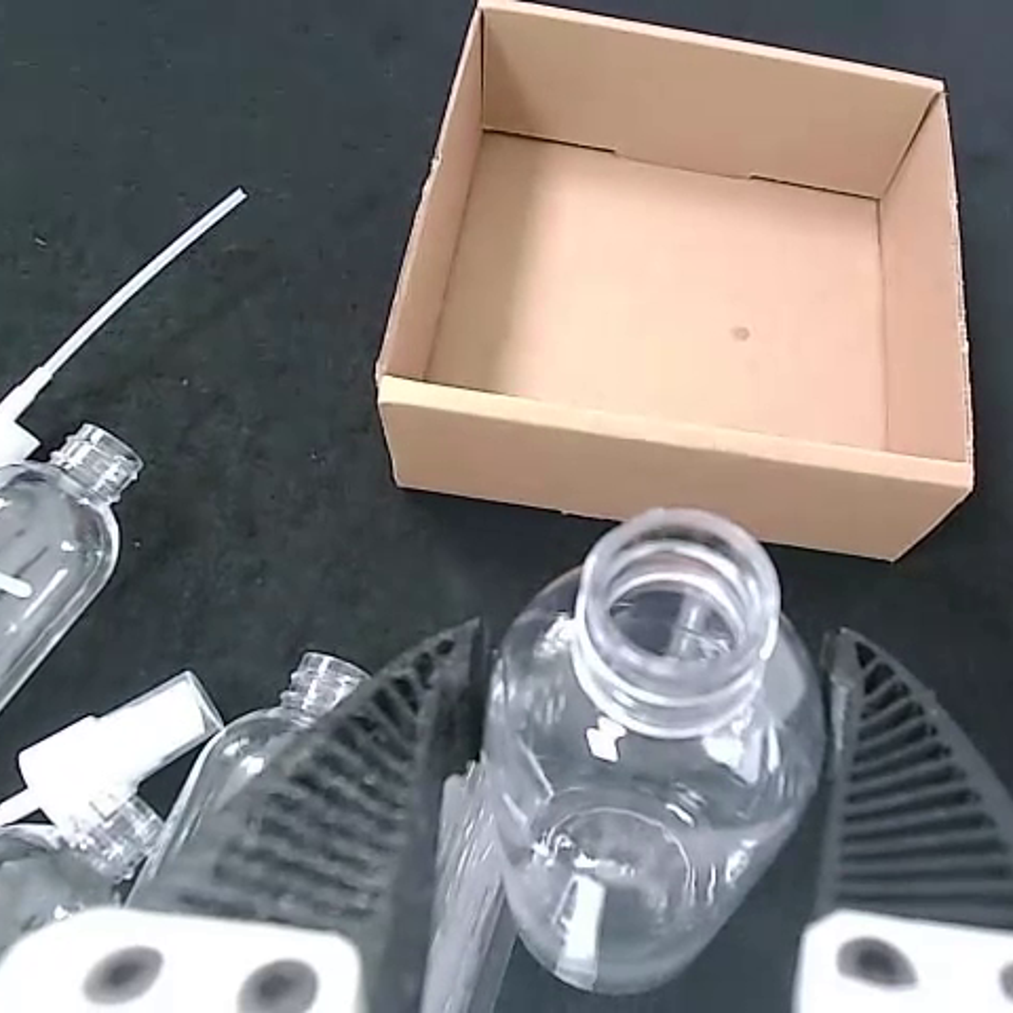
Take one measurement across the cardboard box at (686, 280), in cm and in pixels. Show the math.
Actual size ≈ 14.9 cm
Opposite edges: (411, 236), (963, 325)
Size in the image = √((963 − 411)² + (325 − 236)²) = 559 px
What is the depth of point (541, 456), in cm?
24.6
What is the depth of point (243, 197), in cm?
31.8
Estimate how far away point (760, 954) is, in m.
0.235
